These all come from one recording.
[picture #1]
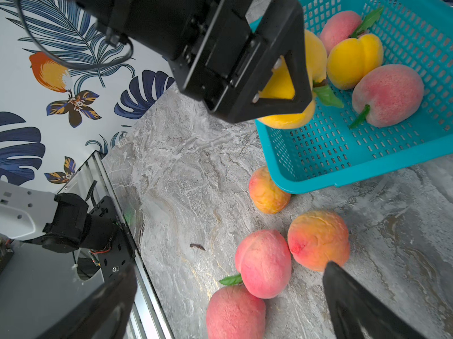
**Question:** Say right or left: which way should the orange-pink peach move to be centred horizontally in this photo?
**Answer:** left

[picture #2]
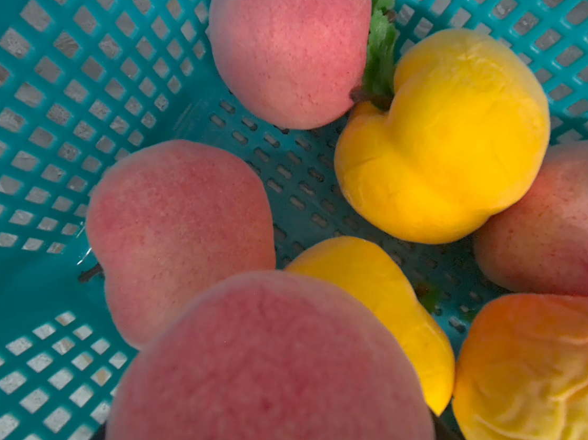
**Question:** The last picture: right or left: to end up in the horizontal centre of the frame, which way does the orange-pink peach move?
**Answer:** right

